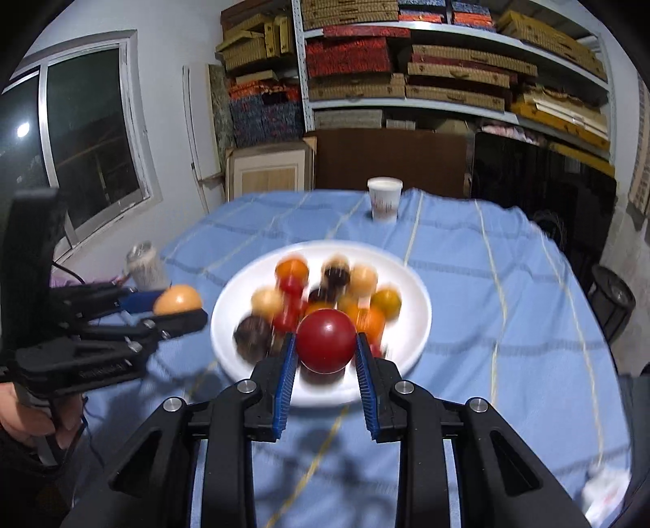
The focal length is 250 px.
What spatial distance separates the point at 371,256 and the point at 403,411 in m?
0.301

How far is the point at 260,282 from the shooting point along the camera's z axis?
1.154 feet

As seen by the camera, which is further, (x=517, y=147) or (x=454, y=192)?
(x=454, y=192)

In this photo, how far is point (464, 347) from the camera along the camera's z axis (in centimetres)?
24.1

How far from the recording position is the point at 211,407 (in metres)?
0.071

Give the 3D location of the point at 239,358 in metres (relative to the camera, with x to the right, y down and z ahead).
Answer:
(-0.093, 0.087, 0.247)

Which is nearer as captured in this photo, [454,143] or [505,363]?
[505,363]

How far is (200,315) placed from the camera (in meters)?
0.158

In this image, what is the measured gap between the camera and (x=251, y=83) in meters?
1.250

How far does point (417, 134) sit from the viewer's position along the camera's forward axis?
1.071 metres

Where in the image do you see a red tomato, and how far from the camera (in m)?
(325, 340), 0.112 m

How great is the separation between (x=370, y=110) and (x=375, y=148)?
22.6 cm

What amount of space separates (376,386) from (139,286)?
0.432 metres

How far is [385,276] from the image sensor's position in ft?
1.102

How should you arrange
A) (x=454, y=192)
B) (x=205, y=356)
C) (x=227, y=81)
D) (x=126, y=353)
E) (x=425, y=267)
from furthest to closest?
(x=227, y=81)
(x=454, y=192)
(x=425, y=267)
(x=205, y=356)
(x=126, y=353)

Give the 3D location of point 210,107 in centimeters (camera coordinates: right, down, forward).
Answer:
(-76.5, -111.3, 123.7)

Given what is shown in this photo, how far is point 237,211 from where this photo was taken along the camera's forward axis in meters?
0.645

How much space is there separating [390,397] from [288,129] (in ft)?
5.342
